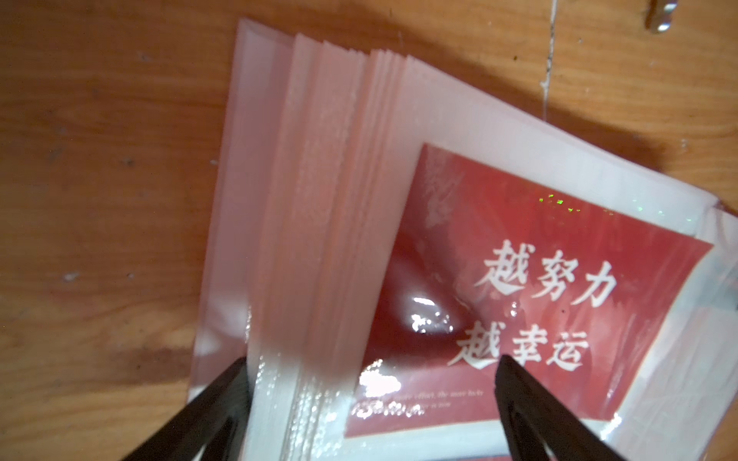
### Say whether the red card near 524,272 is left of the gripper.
No

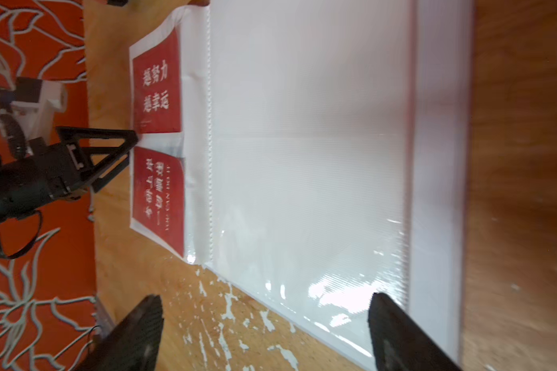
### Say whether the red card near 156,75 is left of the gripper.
Yes

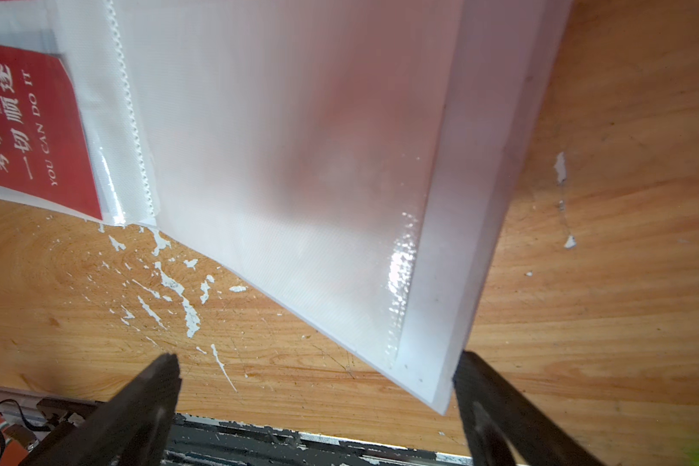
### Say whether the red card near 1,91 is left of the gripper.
Yes

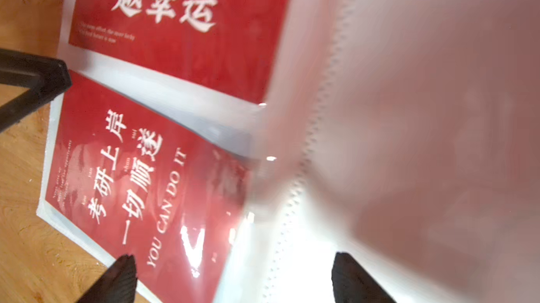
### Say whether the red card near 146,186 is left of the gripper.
Yes

